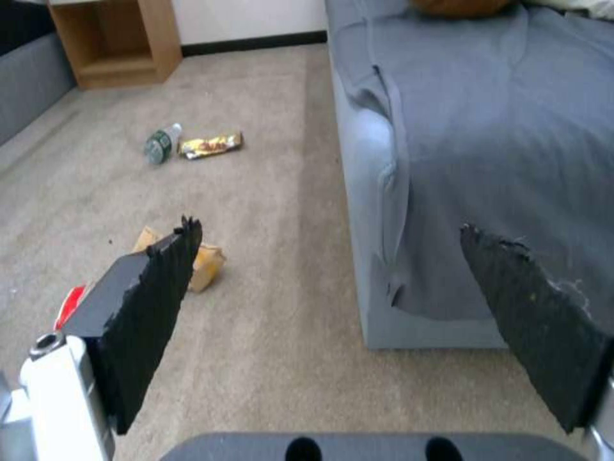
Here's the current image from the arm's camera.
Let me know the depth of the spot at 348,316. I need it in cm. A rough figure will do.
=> 58 centimetres
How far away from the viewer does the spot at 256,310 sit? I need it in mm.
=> 598 millimetres
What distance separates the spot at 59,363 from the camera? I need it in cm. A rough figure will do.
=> 6 centimetres
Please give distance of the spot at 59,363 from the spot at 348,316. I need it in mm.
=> 539 millimetres
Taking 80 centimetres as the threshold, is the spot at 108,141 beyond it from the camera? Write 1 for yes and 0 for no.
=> 1
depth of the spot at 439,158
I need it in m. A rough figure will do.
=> 0.30 metres
